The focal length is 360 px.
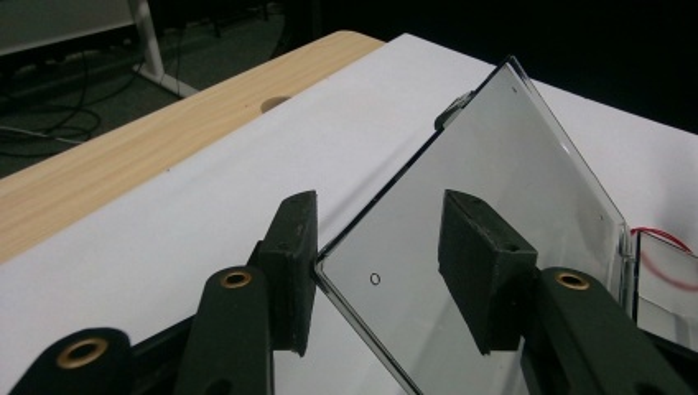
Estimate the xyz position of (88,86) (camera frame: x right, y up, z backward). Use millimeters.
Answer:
(-1105, 471, -1499)

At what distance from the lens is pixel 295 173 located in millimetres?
275

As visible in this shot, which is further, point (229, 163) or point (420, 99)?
point (420, 99)

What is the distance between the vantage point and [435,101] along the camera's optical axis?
38.2 cm

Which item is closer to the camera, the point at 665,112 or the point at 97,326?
the point at 97,326

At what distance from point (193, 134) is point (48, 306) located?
18.4cm

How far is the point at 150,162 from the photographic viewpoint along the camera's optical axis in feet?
0.959

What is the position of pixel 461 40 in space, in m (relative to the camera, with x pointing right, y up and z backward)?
(0.294, 0.412, -0.930)

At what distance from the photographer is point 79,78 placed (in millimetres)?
1533

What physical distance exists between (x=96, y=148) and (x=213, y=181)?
0.401 feet

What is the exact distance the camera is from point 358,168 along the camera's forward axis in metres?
0.289

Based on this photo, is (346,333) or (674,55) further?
(674,55)

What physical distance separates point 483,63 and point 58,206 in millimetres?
475

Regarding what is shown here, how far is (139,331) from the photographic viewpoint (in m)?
0.178

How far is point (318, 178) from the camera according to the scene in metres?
0.274

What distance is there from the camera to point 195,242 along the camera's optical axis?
0.219m

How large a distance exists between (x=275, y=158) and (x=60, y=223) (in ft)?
0.499

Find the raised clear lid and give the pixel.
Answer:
[494,190]
